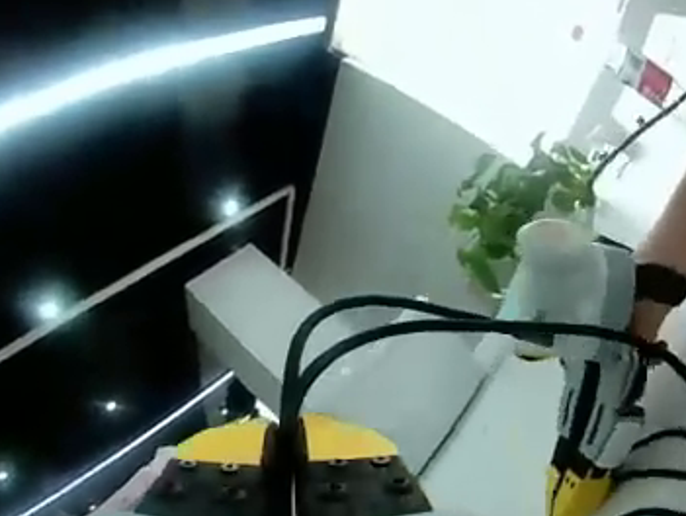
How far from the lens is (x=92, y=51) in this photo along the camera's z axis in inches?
66.39

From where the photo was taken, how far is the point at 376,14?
8.485 ft

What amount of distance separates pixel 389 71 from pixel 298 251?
249.2 centimetres

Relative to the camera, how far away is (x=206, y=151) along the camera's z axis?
284.7 cm

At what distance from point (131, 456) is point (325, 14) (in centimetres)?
552.3

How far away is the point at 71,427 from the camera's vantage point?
3394 mm

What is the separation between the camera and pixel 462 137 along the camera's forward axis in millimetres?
2698

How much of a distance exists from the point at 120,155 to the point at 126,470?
4.508 meters

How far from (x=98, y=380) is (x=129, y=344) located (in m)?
0.515

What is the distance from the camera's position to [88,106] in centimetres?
190.1

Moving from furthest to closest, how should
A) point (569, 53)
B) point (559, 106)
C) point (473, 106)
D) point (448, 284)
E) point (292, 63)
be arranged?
point (448, 284), point (292, 63), point (473, 106), point (559, 106), point (569, 53)

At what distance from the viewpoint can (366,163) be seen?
341.6 centimetres

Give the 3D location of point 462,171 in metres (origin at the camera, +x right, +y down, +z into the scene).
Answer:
(0.867, -0.603, 2.836)

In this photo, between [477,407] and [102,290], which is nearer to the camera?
[477,407]

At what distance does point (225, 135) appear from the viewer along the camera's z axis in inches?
113.82

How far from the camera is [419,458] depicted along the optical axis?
71.2 centimetres

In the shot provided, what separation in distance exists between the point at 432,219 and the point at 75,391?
3.613m

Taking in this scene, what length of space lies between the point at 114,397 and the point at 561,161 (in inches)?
174.59

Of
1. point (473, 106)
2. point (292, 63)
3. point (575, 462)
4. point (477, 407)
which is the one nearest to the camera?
point (575, 462)

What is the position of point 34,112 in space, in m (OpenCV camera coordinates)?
(-1.315, -0.606, 1.324)

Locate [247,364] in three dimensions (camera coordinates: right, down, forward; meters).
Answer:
(-0.746, 0.865, 3.177)

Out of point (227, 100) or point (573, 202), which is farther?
point (227, 100)

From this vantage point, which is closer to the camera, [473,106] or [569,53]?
[569,53]
